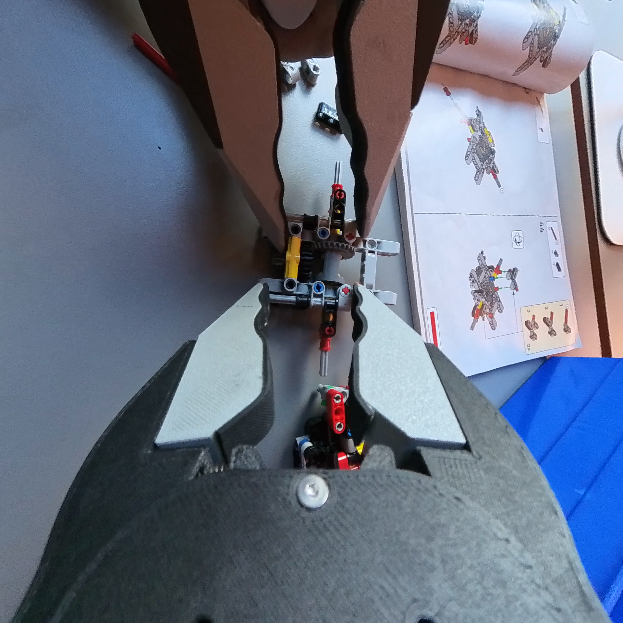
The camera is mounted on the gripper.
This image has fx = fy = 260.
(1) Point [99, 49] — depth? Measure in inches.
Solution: approximately 5.4 in
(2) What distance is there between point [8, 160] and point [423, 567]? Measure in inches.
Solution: approximately 8.4 in
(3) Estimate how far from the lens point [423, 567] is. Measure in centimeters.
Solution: approximately 4.1 cm
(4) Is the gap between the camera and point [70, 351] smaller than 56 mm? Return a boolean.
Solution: false
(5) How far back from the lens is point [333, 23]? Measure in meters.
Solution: approximately 0.113 m
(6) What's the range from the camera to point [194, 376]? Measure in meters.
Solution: approximately 0.079 m
